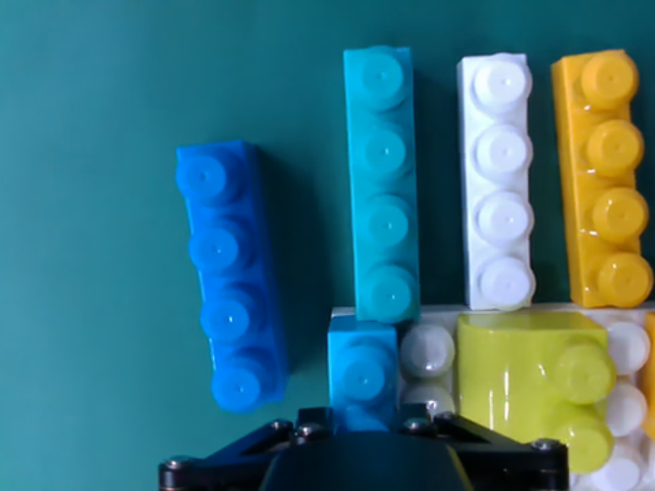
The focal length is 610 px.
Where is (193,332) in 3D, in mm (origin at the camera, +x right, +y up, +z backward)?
(-72, -47, -338)

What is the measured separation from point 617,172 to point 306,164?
15.4cm

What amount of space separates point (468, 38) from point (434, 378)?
0.174 meters

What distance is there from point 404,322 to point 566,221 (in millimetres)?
105

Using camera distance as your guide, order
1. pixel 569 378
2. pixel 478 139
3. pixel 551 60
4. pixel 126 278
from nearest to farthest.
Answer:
pixel 569 378 → pixel 478 139 → pixel 551 60 → pixel 126 278

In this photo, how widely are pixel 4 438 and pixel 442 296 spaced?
251 millimetres

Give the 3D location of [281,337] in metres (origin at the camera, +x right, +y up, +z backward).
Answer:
(-0.024, -0.048, -0.320)

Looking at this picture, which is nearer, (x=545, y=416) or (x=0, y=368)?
(x=545, y=416)

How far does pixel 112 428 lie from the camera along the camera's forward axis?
34.5 cm

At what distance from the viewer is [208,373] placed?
34.0 cm

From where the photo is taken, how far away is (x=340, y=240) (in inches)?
12.97

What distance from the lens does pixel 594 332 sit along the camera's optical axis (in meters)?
0.264

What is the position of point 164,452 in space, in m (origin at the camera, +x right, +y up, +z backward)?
(-0.089, -0.114, -0.345)

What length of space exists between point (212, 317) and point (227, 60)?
0.136 m

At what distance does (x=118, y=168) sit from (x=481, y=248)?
192 millimetres

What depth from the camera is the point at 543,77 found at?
0.317 metres

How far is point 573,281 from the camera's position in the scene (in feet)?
1.046

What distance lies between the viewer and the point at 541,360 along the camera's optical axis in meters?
0.266

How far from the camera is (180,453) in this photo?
0.345 meters

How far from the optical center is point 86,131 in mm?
331

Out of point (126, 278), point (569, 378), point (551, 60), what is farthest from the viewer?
point (126, 278)

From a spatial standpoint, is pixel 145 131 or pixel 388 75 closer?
pixel 388 75

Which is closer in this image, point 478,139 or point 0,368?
point 478,139
